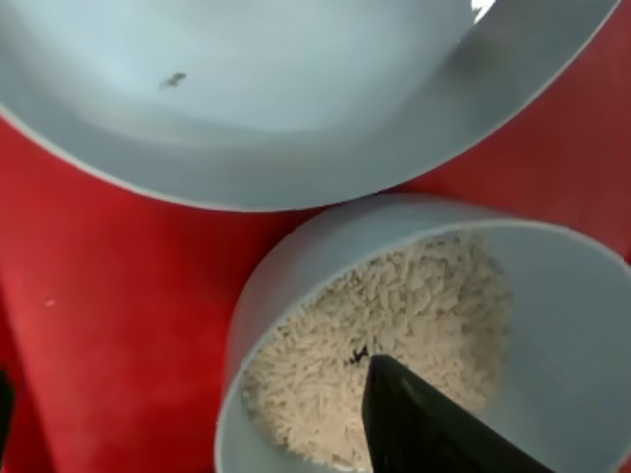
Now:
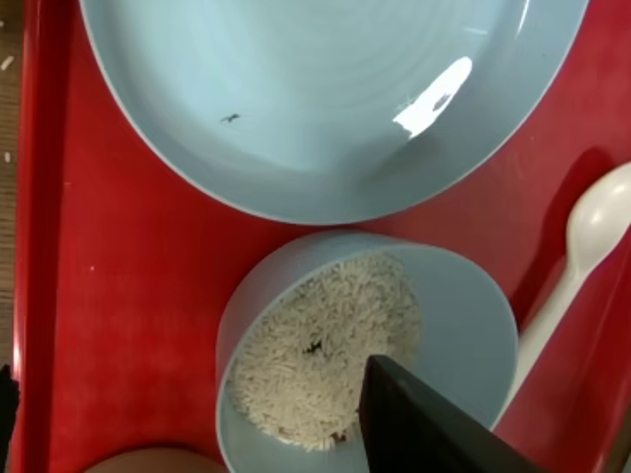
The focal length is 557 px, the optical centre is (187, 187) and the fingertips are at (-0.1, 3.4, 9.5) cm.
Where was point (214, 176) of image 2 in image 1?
[163, 169]
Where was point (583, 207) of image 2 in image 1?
out of view
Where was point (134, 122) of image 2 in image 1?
[25, 125]
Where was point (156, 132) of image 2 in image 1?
[66, 124]
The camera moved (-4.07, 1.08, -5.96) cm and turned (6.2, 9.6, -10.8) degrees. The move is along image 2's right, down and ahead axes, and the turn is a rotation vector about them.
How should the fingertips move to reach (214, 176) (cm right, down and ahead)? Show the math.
In image 1: (163, 169)
Lens distortion: small
Without the rotation = (163, 169) rotated by (-6.2, -9.6, 10.8) degrees = (66, 216)
Disparity in x = 66 − 214 = -148 px
Pixels from centre = 66 − 187 = -121 px
Depth = (focal length × move right − pixels from centre × move ahead) / disparity = (557 × (-4.07) − (-121) × (-5.96)) / (-148) = (-2266.99 − 721.16) / (-148) = -2988.15 / (-148) = 20.2 cm
Right of the camera = (x − centre x) × depth / focal length = (214 − 187) × 20.2 / 557 = 1.0 cm
Down from the camera = (y − centre y) × depth / focal length = (176 − 187) × 20.2 / 557 = -0.4 cm
From the fingertips = (right, down, depth) − fingertips = (1.0, -0.4, 20.2) − (-0.1, 3.4, 9.5) = (1.1, -3.8, 10.7) cm
Would the fingertips close on that exact spot? no
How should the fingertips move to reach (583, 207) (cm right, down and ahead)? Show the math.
In image 1: out of view, so can't triangulate
Depth by eye ≈ 24.4 cm
Right of the camera ≈ 17.6 cm
Down from the camera ≈ 0.9 cm
From the fingertips = (right, down, depth) − fingertips = (17.6, 0.9, 24.4) − (-0.1, 3.4, 9.5) = (17.7, -2.5, 14.9) cm
Would the fingertips close on that exact spot? no
